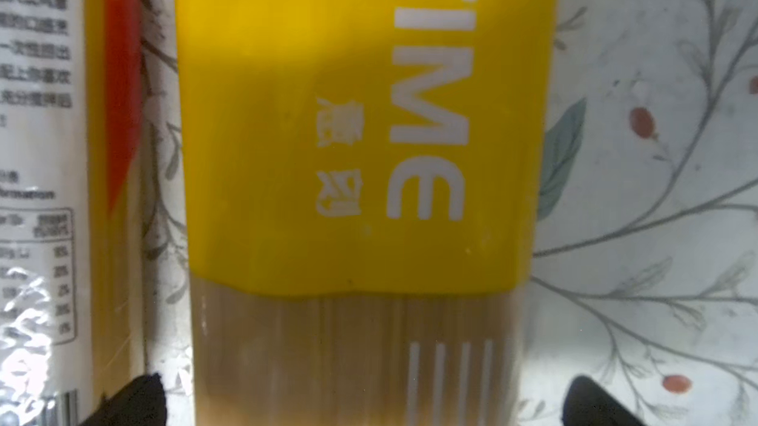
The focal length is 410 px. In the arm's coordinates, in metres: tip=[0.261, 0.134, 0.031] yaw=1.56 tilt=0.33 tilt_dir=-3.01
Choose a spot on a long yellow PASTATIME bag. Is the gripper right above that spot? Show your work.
Long yellow PASTATIME bag: pixel (356, 96)
Going straight down, the gripper lands at: (359, 399)
Gap right in the image ~ 0.000 m
Gap up in the image ~ 0.065 m
Image right, in the arm's axes = (cos(yaw), sin(yaw)) = (cos(1.56), sin(1.56)) = (0.011, 1.000)
Image up, in the arm's axes = (-sin(yaw), cos(yaw)) = (-1.000, 0.011)
Move = gap right * image right + gap up * image up = 0.000 * (0.011, 1.000) + 0.065 * (-1.000, 0.011) = (-0.065, 0.001) m
New position = tip + move = (0.261, 0.134) + (-0.065, 0.001) = (0.196, 0.135) m
Length of the move = sqrt((-0.065)**2 + 0.001**2) = 0.065 m
Lined up (within 0.02 m)? 0.065 >= 0.02, so no
